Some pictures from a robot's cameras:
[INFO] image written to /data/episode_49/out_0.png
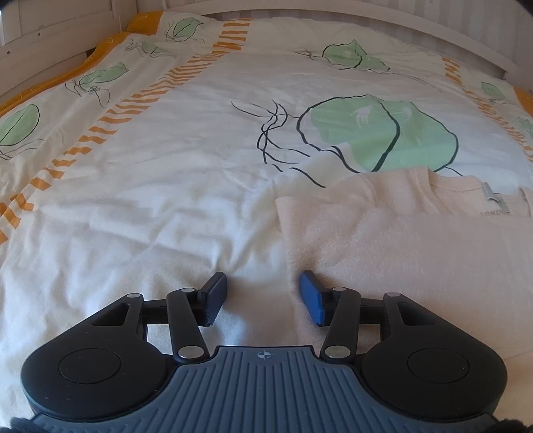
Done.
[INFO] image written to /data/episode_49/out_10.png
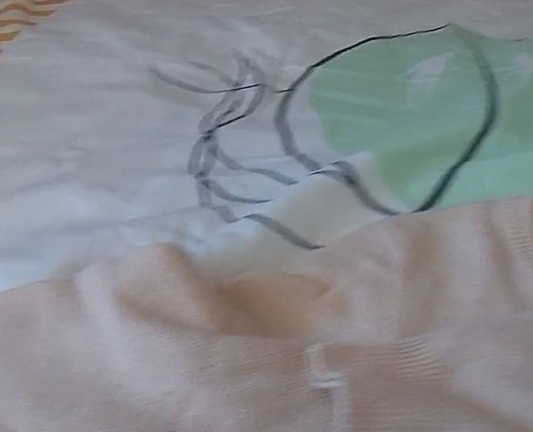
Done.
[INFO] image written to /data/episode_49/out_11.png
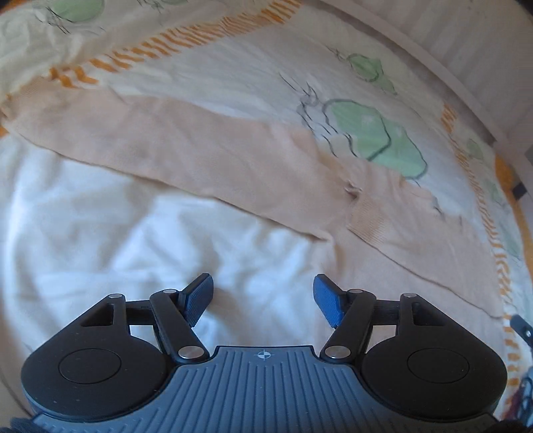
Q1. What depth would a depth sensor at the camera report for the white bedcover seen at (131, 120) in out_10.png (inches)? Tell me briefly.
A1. Estimated at 14 inches.

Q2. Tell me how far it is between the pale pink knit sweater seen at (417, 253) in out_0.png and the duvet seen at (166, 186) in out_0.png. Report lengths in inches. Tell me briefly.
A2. About 8 inches apart.

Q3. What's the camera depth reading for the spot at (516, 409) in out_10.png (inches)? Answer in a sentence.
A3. Its depth is about 7 inches.

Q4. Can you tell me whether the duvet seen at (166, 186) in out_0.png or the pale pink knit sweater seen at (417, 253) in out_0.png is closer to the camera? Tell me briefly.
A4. Looks like the pale pink knit sweater.

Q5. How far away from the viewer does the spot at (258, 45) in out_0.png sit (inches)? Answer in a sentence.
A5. It's about 27 inches away.

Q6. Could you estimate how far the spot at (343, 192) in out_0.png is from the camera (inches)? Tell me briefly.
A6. Close to 8 inches.

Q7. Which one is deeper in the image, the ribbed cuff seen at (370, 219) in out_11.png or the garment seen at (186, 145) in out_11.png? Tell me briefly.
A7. Farther: the ribbed cuff

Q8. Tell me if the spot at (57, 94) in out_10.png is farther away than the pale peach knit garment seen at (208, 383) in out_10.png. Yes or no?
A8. Yes.

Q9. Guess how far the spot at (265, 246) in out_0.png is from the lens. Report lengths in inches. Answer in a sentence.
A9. It's 6 inches away.

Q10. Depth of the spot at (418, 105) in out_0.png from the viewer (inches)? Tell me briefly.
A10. Maybe 14 inches.

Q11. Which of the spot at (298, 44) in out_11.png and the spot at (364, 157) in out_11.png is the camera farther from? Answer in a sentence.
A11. The spot at (298, 44) in out_11.png is deeper.

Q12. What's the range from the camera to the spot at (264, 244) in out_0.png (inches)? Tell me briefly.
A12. Roughly 6 inches from the viewpoint.

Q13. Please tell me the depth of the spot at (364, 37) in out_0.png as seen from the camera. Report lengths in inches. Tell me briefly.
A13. Roughly 26 inches.

